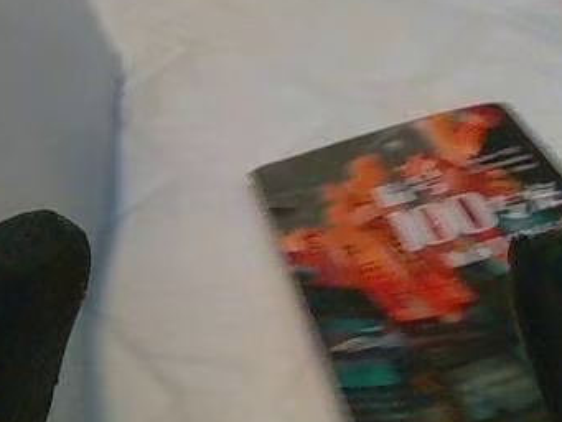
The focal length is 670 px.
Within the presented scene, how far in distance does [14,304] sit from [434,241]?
253mm

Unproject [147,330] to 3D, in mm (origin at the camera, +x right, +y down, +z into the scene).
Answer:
(-60, 54, 299)

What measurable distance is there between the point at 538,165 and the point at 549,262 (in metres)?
0.261

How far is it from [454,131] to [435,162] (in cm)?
2.5

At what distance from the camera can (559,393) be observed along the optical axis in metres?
0.087

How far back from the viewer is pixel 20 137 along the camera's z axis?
9.34 inches

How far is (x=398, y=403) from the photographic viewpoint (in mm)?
260

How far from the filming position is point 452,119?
35.7 cm

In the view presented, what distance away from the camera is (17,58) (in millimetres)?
252

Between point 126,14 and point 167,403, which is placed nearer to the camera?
point 167,403

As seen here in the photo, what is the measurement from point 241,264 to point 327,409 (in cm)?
8.3

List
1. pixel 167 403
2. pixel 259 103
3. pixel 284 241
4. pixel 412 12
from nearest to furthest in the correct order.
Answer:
pixel 167 403 < pixel 284 241 < pixel 259 103 < pixel 412 12

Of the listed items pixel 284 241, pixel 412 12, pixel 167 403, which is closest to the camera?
pixel 167 403

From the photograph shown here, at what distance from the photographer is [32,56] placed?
0.265m

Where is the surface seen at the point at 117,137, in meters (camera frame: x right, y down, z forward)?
(-0.096, -0.042, 0.392)

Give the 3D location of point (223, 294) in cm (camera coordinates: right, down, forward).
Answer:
(-2.7, 3.9, 31.1)

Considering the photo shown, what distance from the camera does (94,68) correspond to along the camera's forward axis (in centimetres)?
34.6

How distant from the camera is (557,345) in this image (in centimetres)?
8.8

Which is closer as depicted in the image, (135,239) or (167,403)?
(167,403)

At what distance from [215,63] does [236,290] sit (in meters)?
0.186

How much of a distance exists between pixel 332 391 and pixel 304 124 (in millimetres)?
174

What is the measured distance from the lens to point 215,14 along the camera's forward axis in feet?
1.590

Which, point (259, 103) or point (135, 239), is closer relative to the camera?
point (135, 239)
